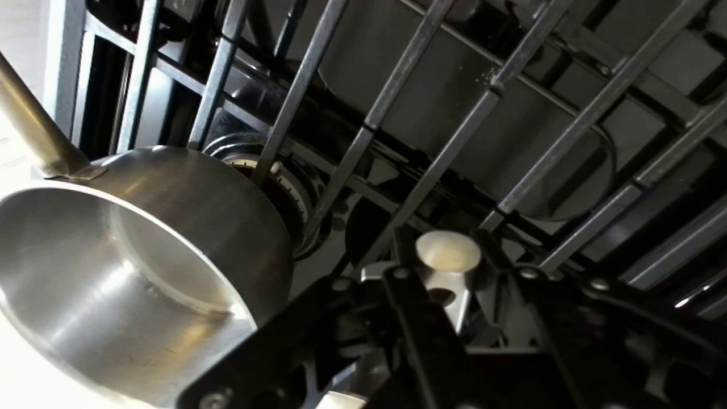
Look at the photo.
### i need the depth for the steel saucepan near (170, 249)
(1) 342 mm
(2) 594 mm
(1)

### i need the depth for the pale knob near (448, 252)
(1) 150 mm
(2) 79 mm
(1)

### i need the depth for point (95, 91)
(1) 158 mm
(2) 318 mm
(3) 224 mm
(2)

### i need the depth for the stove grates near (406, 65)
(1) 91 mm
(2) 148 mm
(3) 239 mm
(3)

